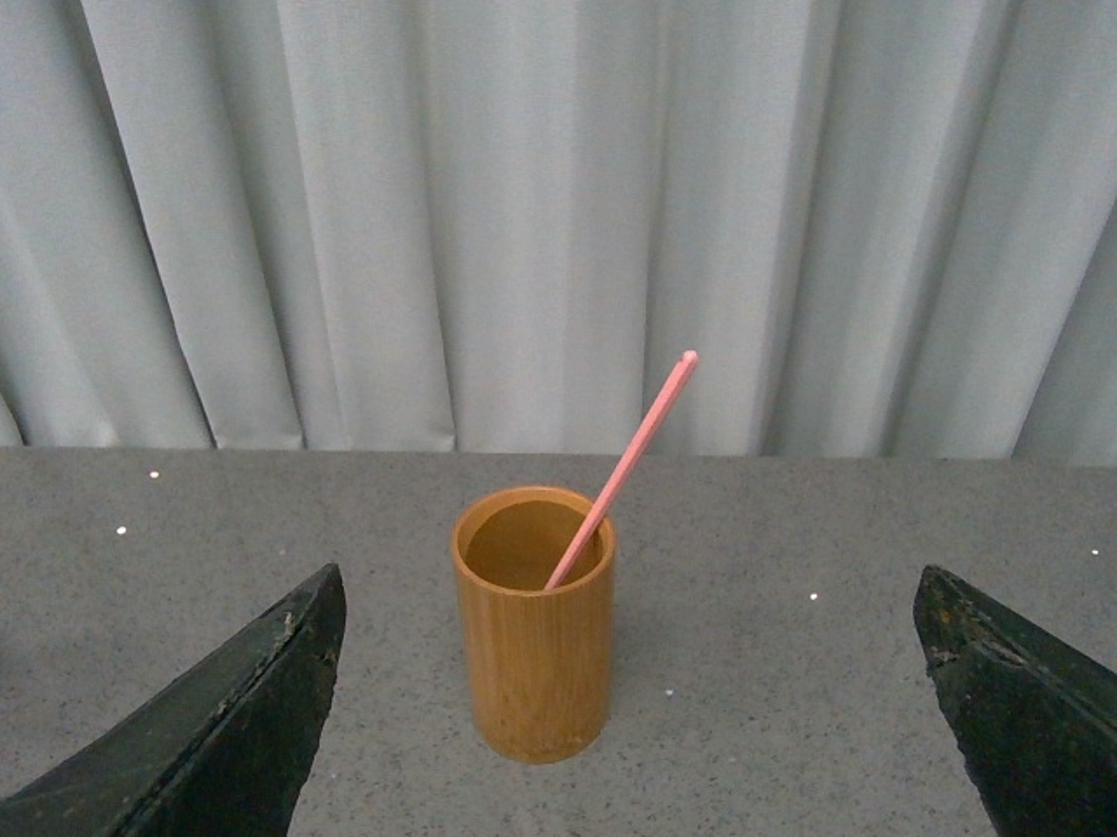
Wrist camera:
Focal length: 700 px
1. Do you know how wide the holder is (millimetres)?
75
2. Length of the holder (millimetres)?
150
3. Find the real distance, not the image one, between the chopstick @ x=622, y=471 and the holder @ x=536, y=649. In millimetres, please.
95
